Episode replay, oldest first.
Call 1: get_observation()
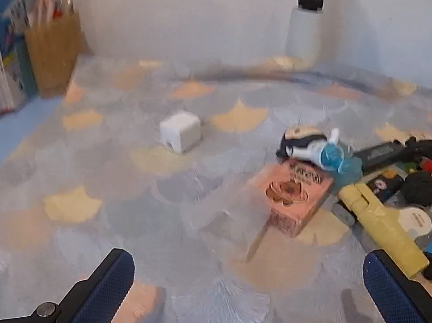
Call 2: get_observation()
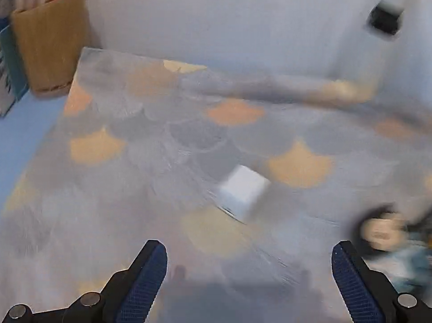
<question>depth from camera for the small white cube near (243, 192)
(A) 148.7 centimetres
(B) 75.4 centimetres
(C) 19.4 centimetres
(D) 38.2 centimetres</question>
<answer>C</answer>
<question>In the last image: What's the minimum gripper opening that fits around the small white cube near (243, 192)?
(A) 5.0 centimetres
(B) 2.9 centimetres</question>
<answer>B</answer>
